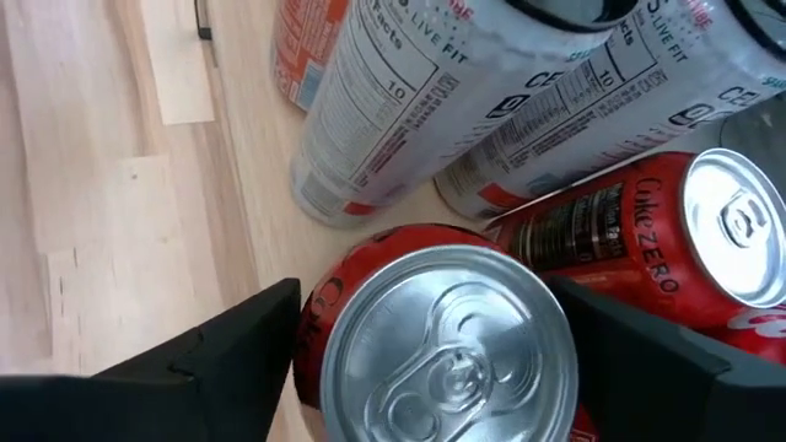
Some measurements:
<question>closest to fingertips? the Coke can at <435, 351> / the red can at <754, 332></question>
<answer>the Coke can</answer>
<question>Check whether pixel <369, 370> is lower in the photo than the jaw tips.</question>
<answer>yes</answer>
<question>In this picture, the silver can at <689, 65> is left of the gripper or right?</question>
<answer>right</answer>
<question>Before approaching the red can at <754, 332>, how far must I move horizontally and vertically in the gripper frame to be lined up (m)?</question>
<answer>right: 0.117 meters, down: 0.028 meters</answer>
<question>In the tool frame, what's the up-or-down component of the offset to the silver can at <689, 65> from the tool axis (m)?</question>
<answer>up: 0.058 meters</answer>
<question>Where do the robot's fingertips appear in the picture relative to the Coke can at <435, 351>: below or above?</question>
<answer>above</answer>
